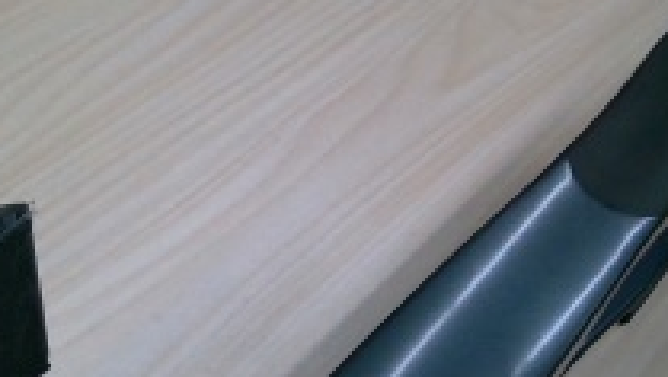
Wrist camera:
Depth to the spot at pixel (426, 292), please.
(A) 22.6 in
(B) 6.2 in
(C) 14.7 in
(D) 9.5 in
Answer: (B) 6.2 in
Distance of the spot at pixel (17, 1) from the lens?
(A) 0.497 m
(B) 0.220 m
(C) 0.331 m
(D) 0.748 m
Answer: (C) 0.331 m
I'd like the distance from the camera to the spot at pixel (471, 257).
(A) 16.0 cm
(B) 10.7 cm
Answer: (A) 16.0 cm
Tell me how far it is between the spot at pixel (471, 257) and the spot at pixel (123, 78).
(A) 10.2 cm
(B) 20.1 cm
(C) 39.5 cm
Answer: (B) 20.1 cm
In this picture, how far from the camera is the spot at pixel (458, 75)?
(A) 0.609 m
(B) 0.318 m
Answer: (B) 0.318 m
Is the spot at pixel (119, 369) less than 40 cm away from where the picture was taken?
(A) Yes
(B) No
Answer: (A) Yes
